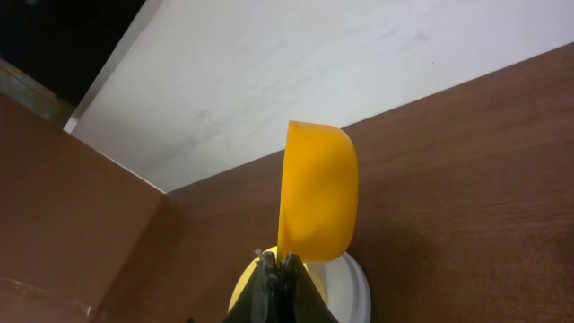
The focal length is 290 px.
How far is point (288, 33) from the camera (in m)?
0.453
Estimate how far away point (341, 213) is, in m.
0.106
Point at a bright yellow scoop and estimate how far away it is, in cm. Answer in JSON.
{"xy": [319, 185], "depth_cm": 10.6}
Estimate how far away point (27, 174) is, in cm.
82.3
